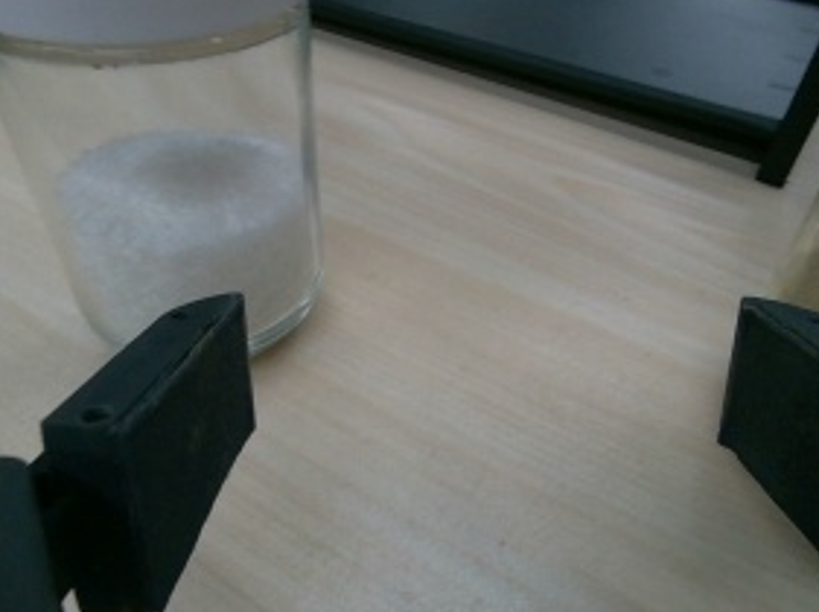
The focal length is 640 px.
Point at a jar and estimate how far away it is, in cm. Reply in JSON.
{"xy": [138, 30], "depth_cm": 9.4}
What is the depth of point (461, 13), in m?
0.321
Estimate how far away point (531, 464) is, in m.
0.142
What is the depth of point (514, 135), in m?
0.251
